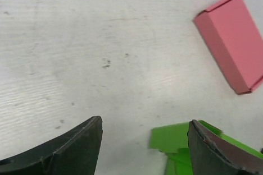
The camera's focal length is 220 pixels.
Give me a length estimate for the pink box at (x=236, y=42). 127 mm
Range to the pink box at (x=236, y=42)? 302 mm
